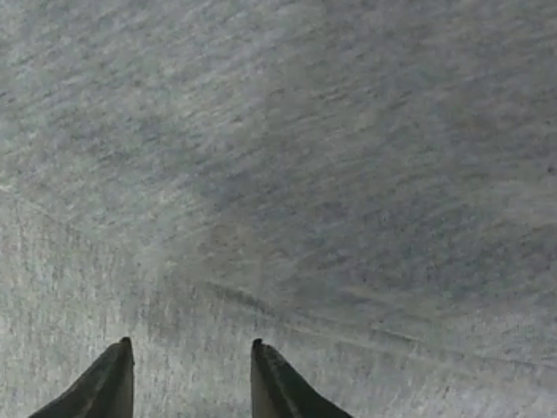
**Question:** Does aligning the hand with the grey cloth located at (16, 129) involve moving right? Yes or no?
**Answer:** No

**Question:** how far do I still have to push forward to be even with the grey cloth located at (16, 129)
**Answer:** About 0.038 meters along the axis.

